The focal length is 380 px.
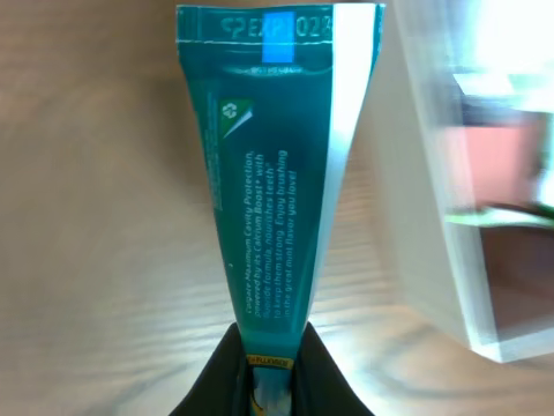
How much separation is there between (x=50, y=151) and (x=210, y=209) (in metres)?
0.110

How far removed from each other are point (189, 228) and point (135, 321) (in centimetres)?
7.2

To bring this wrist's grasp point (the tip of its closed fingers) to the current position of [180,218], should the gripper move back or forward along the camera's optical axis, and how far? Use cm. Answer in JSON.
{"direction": "forward", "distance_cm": 15.5}

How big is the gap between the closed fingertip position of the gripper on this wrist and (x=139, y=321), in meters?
0.181

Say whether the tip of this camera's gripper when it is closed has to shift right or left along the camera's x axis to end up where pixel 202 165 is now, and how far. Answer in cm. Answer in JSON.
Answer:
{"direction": "left", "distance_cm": 4.6}

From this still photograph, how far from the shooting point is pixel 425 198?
0.276m

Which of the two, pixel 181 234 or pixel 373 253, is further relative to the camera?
pixel 373 253

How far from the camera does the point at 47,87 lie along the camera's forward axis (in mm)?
235

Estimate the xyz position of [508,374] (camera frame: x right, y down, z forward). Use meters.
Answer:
(0.175, 0.126, 0.288)

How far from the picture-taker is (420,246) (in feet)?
0.904

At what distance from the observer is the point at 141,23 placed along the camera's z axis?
244 millimetres

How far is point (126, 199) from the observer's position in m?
0.244

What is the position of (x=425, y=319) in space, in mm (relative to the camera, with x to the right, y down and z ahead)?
(108, 81, 278)

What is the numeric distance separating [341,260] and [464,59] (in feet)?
0.560

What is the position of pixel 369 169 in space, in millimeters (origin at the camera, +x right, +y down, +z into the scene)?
(65, -27, 268)

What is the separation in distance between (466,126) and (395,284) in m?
0.127

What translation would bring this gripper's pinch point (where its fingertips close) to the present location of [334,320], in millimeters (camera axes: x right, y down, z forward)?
(45, 46, 172)

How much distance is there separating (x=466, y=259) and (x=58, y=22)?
12.86 inches

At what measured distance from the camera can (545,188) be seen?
0.937ft

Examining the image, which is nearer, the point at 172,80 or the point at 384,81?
the point at 172,80

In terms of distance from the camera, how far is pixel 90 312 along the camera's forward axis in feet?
0.795

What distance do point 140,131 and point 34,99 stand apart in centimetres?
7.0

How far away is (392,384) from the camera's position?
0.275 meters

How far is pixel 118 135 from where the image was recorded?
0.796 ft
